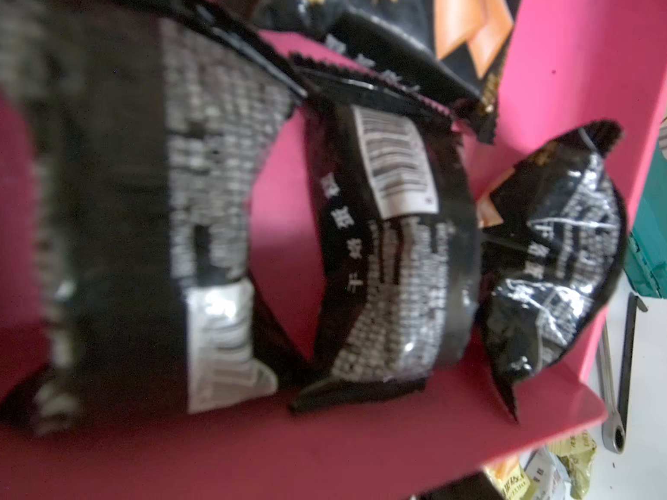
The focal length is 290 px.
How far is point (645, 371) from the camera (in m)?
0.419
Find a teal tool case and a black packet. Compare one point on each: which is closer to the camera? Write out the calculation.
Teal tool case: at (662, 238), depth ≈ 37.2 cm
Black packet: at (388, 181), depth ≈ 6.0 cm
Comparison: 6.0 < 37.2
Answer: black packet
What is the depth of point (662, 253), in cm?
38.0
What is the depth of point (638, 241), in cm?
38.1
